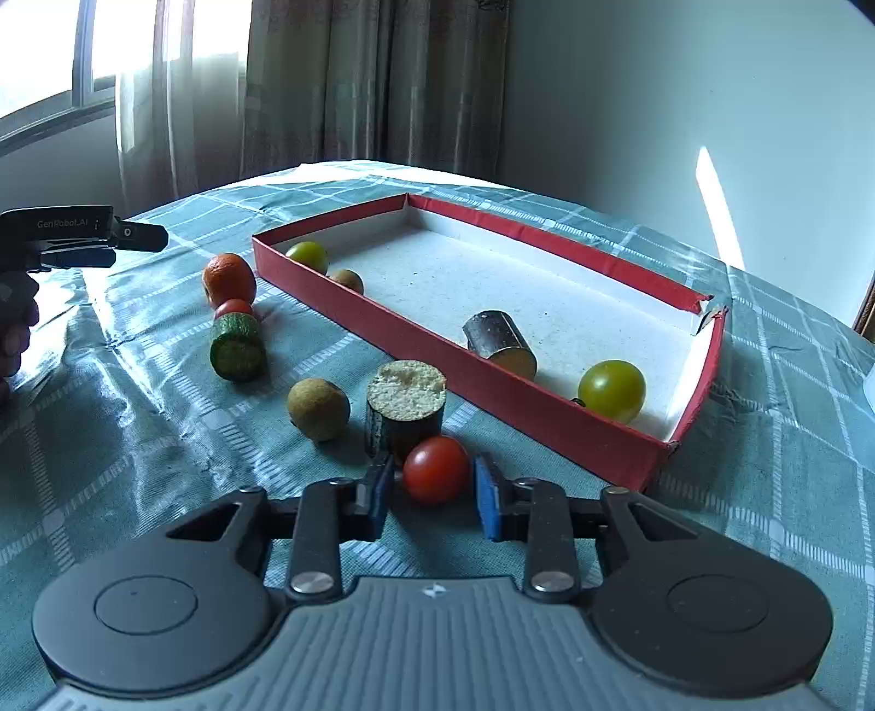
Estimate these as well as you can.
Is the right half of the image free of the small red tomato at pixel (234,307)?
yes
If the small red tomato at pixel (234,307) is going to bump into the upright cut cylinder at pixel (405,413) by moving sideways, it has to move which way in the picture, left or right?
right
